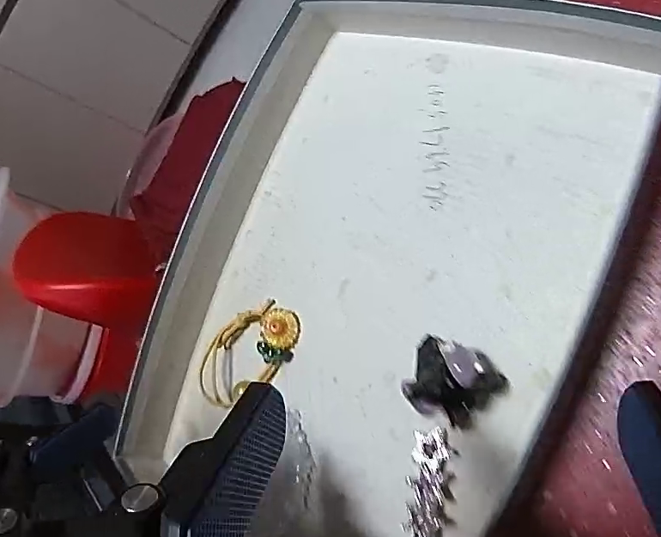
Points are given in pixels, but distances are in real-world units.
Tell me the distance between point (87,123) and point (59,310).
0.955m

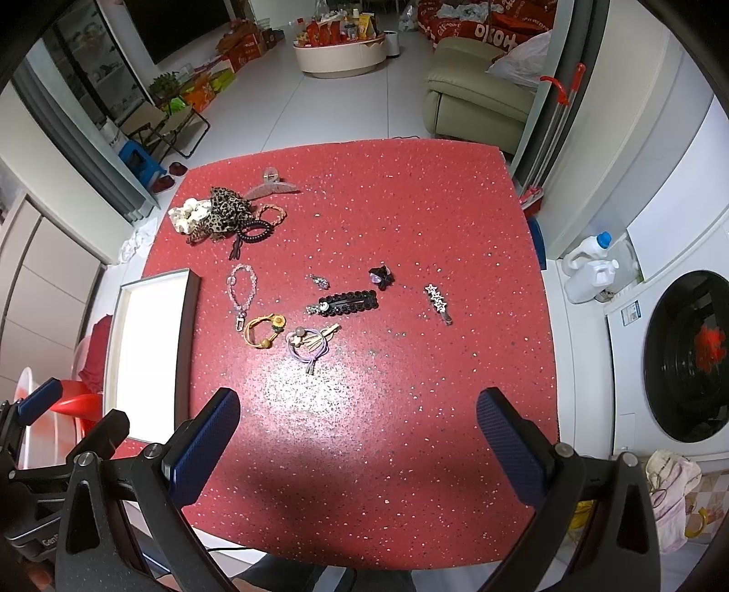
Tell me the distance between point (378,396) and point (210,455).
0.279m

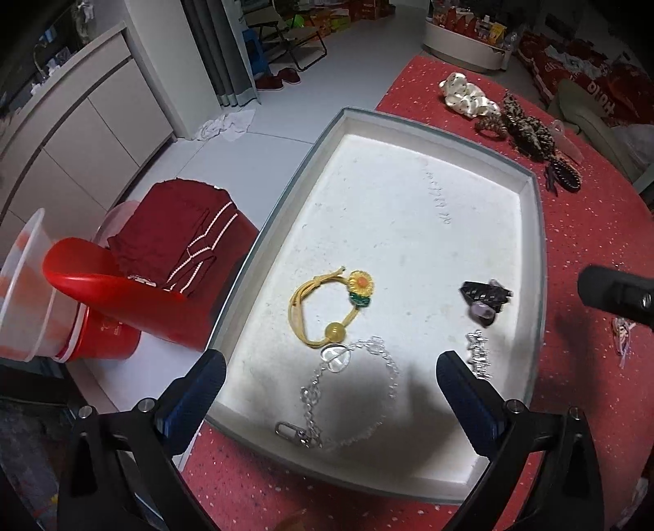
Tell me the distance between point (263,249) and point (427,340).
0.130m

